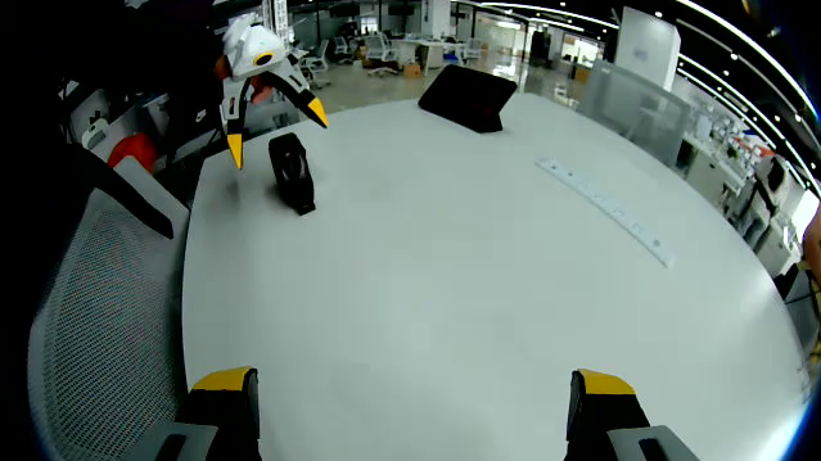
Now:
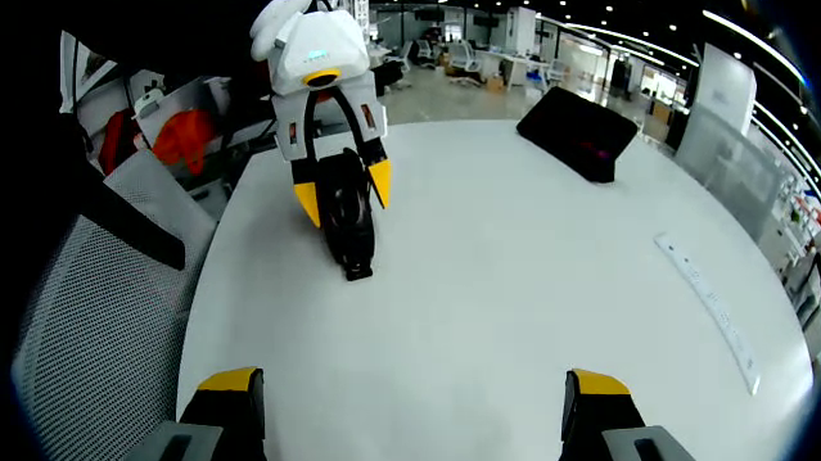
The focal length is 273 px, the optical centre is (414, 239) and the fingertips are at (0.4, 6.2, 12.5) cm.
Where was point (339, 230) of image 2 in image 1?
[289, 182]
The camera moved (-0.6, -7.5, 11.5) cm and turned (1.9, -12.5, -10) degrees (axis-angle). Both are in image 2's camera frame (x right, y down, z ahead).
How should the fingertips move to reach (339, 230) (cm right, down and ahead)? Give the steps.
In image 1: (289, 182)
Lens distortion: too large to triangulate
Depth ≈ 23.3 cm
Right of the camera = (x − centre x) × depth / focal length = (339 − 414) × 23.3 / 273 = -6.4 cm
Down from the camera = (y − centre y) × depth / focal length = (230 − 239) × 23.3 / 273 = -0.8 cm
Offset = (right, down, depth) − fingertips = (-6.4, -0.8, 23.3) − (0.4, 6.2, 12.5) = (-6.8, -7.0, 10.8) cm
Between the fingers? no
